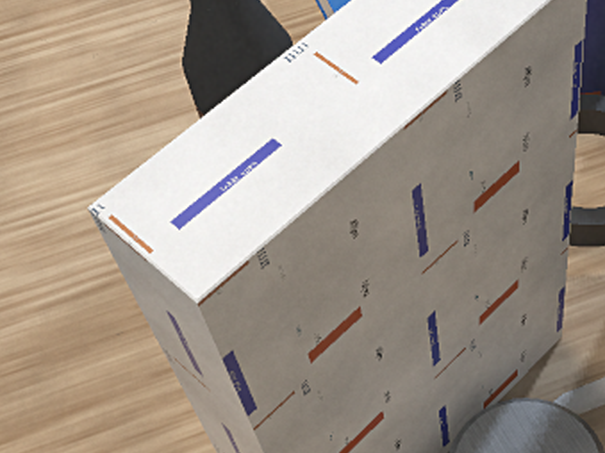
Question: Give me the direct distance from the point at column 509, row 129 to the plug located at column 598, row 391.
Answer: I'd say 0.227 m.

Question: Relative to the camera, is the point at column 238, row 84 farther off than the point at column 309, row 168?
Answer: Yes.

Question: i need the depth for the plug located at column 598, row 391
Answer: Somewhere near 0.645 m.

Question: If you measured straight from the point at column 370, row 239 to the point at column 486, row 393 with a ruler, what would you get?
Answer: It's about 0.225 m.

